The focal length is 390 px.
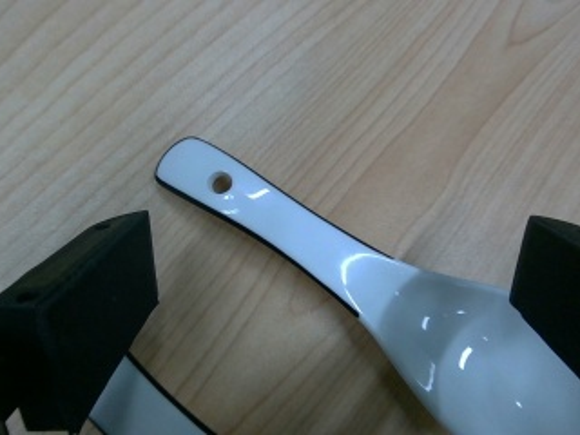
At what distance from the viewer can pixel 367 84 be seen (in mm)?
133

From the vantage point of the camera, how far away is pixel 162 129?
119mm

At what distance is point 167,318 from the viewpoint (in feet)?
0.343

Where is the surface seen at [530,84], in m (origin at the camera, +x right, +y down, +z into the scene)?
(0.088, -0.049, 0.142)

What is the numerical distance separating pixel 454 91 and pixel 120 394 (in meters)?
0.135

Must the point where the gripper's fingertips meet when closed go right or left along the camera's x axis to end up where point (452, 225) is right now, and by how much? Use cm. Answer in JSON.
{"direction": "right", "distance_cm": 3.9}

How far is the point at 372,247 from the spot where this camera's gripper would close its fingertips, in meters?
0.012

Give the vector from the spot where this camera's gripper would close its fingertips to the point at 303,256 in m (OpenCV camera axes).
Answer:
(-0.008, 0.003, -0.011)

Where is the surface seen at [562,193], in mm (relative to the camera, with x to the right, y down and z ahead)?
(93, -8, 131)

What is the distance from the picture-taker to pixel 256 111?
12.5cm

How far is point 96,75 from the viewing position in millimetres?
121

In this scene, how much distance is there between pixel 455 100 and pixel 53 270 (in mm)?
130

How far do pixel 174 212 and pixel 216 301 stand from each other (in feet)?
0.091

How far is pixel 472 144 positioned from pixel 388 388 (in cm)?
8.3

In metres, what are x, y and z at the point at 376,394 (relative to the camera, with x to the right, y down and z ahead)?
(0.023, 0.048, 0.106)

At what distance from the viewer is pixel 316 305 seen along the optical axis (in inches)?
4.35

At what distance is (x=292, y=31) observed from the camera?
0.135 m

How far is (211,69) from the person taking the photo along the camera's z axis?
0.126 m

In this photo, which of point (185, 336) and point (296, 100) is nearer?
point (185, 336)

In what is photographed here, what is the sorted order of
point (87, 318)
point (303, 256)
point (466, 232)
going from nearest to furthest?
point (87, 318)
point (303, 256)
point (466, 232)

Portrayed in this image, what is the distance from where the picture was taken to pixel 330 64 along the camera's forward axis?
133mm

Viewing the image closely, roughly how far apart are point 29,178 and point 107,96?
3.2 centimetres

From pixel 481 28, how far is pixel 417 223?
0.084 m

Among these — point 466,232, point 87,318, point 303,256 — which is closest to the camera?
point 87,318

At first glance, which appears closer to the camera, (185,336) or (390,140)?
(185,336)

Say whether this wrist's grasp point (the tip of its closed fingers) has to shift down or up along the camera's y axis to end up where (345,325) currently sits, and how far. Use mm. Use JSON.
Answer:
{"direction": "down", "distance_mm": 23}
